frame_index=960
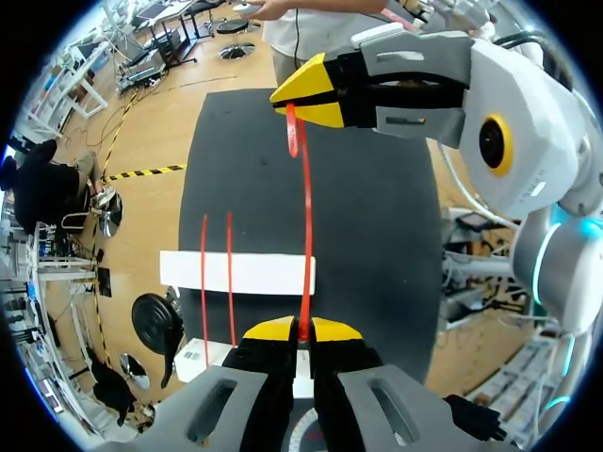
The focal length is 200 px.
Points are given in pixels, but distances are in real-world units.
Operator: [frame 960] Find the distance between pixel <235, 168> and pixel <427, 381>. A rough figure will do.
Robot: The distance is about 2156mm.
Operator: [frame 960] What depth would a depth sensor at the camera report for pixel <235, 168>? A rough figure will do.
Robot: Its depth is about 426mm.
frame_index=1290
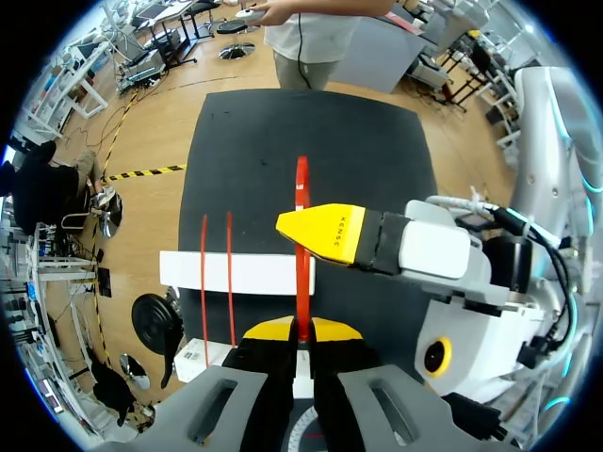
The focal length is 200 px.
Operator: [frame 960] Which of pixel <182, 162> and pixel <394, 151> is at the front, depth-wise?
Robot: It looks like pixel <394, 151> is nearer.
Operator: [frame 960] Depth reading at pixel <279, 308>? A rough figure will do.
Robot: It's roughly 409mm from the lens.
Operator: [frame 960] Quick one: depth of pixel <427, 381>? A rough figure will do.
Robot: I'd estimate 1214mm.
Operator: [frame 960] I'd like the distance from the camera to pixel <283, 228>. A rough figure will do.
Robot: Around 427mm.
